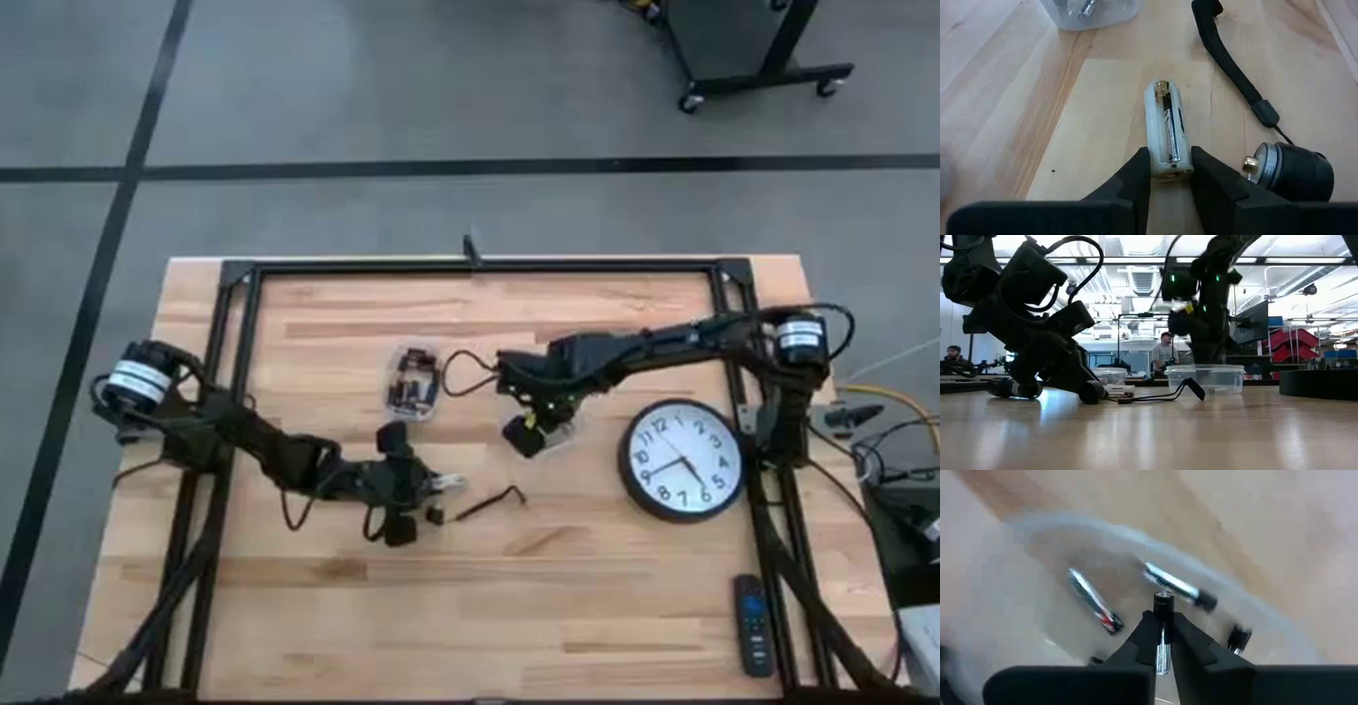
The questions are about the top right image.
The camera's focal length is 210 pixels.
Q1. distance left right from fingers to the black flashlight cap at (1295, 173)?
[A] 0.05 meters right [B] 0.05 meters left
A1. A

Q2. Checking: how far is the pale battery holder at (1168, 130) from my camera right now?
[A] 0.03 meters [B] 0.10 meters [C] 0.06 meters [D] 0.02 meters
A2. B

Q3. Going by the picture from the wrist, should the gripper shift up or shift down to point at the pale battery holder at (1168, 130)?
[A] up [B] down
A3. A

